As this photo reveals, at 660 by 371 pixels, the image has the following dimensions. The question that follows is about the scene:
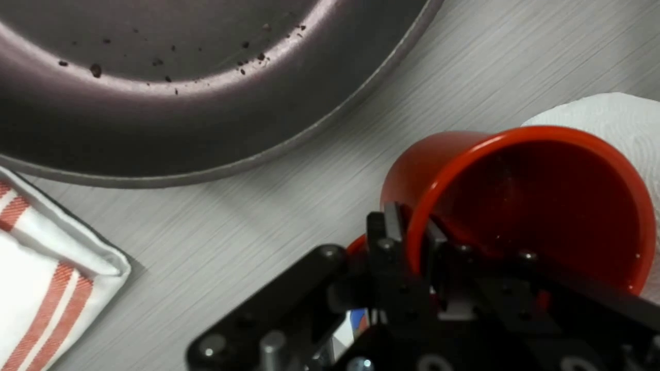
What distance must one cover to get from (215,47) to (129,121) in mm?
65

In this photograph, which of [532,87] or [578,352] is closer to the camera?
[578,352]

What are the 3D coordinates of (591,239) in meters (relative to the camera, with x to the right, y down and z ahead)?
(0.117, 0.024, 0.169)

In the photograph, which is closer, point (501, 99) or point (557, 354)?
point (557, 354)

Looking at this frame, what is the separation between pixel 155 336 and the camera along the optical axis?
1.025 feet

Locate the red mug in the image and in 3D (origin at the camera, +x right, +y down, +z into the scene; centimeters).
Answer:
(521,205), at (10.5, 1.1, 20.7)

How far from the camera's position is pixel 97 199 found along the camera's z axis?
25.5cm

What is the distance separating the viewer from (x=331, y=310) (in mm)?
119

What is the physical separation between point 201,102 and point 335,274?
0.506 feet

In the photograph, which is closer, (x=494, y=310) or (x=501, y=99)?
(x=494, y=310)

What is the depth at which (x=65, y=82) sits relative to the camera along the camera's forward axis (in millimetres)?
214

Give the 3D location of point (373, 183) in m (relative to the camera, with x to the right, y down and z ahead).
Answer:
(0.030, -0.002, 0.261)

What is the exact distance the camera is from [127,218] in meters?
0.263

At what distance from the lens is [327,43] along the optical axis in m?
0.210

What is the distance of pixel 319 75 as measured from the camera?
0.670 ft

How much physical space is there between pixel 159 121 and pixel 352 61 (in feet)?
0.384

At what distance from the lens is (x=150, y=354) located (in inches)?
12.64

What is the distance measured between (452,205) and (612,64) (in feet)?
0.437
